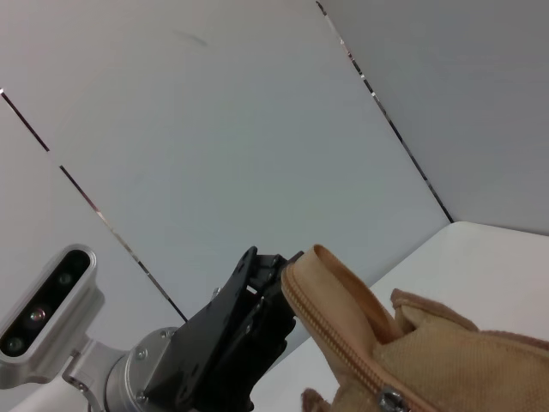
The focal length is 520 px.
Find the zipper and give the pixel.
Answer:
(342, 344)

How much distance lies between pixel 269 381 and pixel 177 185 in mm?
285

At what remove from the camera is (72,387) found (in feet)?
1.060

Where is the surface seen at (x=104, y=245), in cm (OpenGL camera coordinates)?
(-22.9, -4.9, -67.8)

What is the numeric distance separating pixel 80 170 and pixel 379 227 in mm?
420

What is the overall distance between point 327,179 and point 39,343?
0.505 meters

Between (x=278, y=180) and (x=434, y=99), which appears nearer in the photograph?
(x=434, y=99)

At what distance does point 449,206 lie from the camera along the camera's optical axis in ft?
2.469

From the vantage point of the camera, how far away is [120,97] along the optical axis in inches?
26.03

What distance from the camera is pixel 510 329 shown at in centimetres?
49.8

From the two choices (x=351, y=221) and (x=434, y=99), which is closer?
(x=434, y=99)

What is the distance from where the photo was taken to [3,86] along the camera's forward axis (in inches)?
24.75

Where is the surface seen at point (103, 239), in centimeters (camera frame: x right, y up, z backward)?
(-22.9, -4.1, -67.7)

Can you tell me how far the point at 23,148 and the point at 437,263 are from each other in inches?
21.34

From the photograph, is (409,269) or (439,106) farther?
(409,269)

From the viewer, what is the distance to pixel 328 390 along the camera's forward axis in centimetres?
59.3

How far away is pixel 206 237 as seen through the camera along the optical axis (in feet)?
2.324

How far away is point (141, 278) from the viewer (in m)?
0.694
